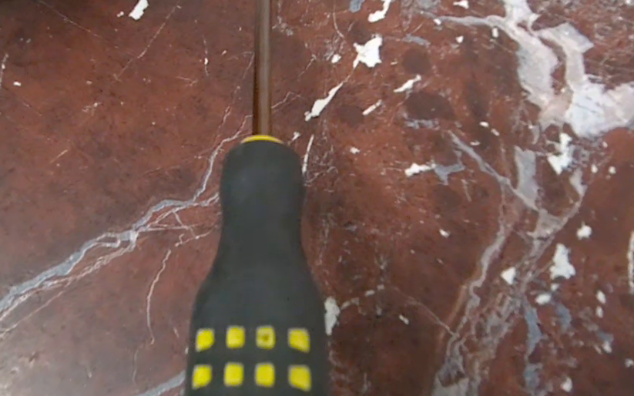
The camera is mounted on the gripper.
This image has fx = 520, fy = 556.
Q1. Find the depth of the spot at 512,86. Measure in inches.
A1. Approx. 7.0 in

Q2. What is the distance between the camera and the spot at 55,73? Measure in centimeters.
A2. Approx. 16.7 cm

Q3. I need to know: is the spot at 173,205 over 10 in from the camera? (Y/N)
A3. N

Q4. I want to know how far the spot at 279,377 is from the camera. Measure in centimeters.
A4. Approx. 7.6 cm

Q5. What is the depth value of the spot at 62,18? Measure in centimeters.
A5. Approx. 17.3 cm

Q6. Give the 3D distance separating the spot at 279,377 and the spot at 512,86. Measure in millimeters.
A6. Approx. 135 mm

